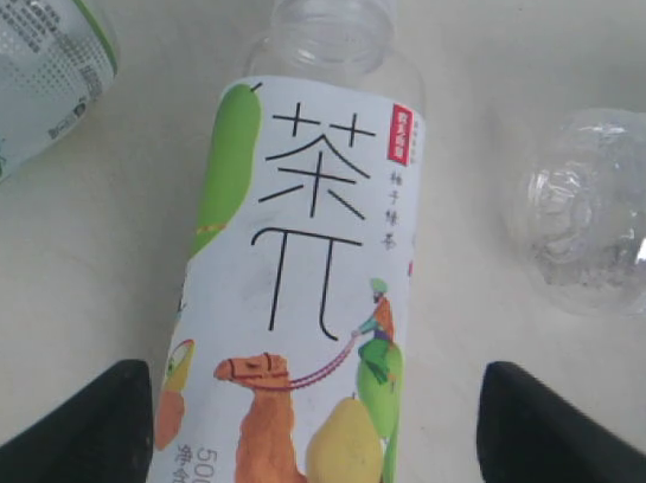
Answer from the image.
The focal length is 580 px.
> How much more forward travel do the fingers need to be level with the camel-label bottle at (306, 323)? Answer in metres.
Close to 0.021 m.
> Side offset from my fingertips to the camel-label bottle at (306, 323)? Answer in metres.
From here, 0.003 m to the left.
